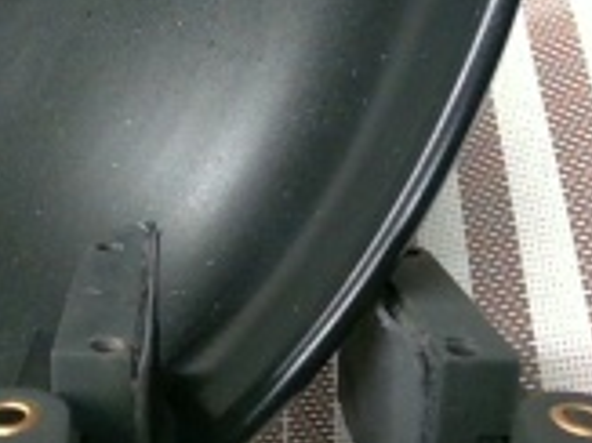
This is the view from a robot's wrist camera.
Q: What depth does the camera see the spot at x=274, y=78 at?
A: 12.8 cm
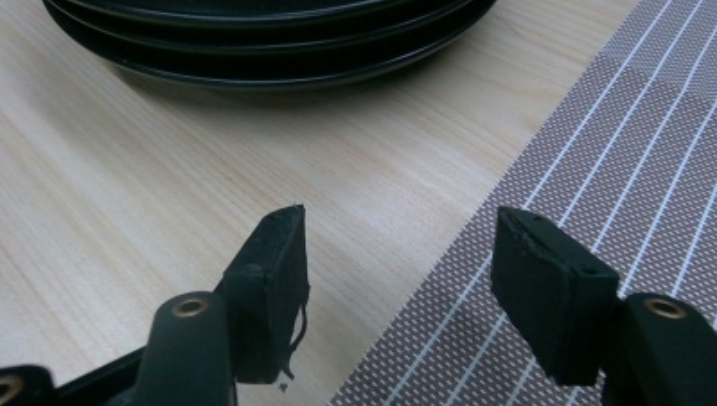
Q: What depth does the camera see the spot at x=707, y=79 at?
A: 17.0 cm
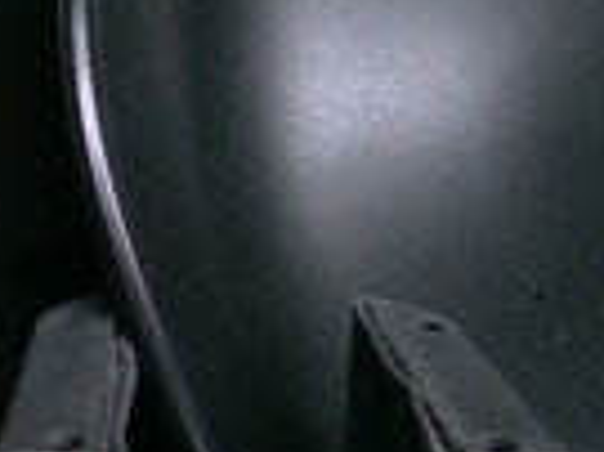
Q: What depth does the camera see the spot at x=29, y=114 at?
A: 10.7 cm
